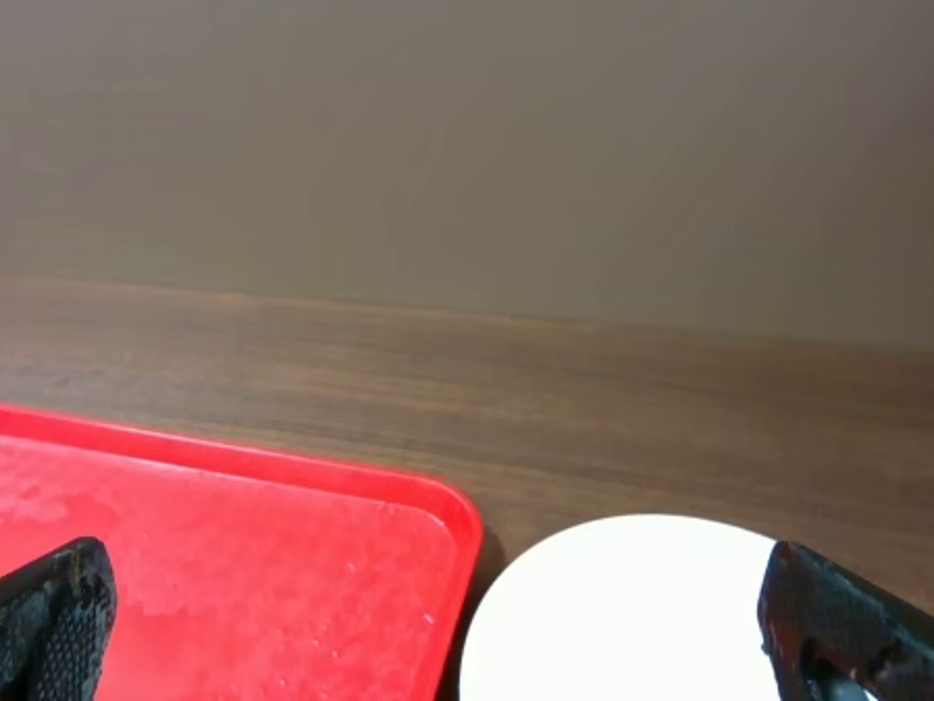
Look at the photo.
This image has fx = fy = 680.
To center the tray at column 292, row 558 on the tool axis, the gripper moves 77 mm left and 187 mm down.
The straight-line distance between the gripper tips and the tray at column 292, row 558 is 282 mm.
